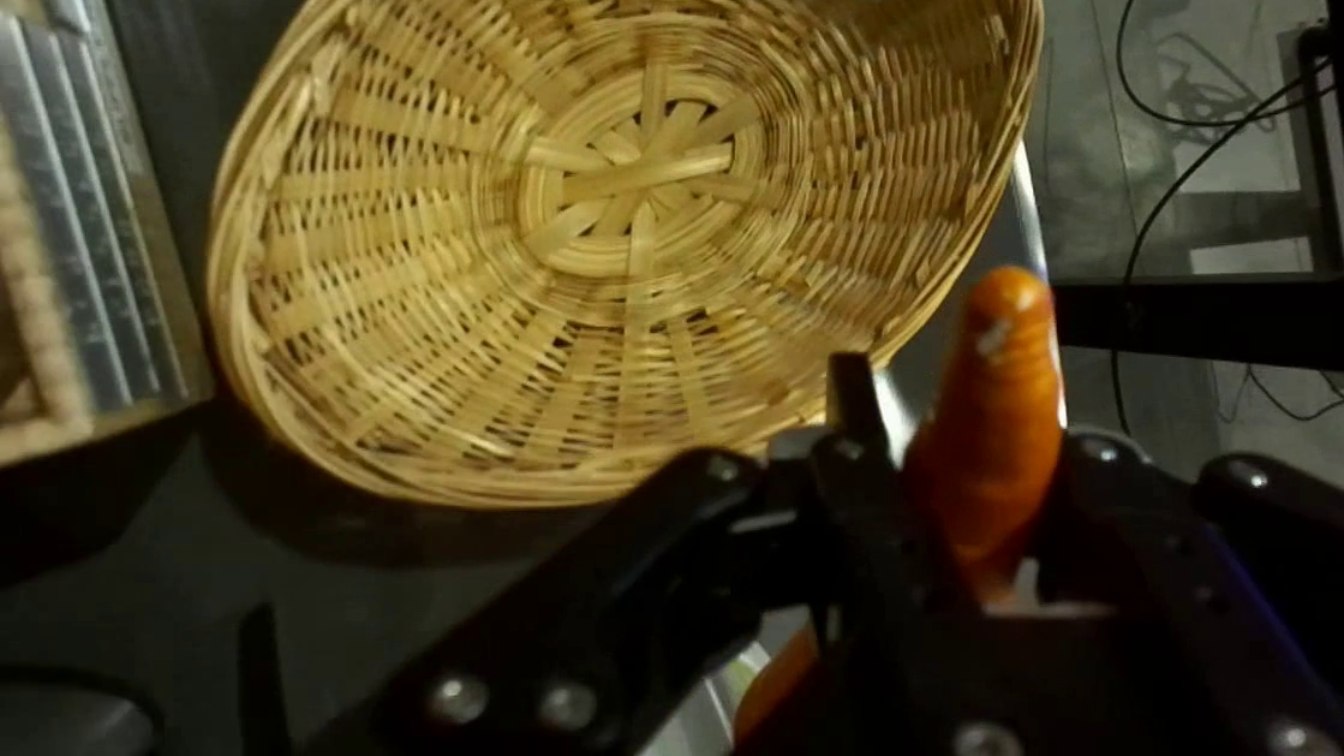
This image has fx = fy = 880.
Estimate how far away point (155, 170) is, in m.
0.265
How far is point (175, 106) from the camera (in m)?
0.269
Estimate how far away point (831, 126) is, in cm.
30.8
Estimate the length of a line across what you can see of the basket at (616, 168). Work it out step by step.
Physical size ≈ 20.6 cm
Opposite edges: (215, 199), (998, 199)
Size in the image = 998 - 215 = 783 px
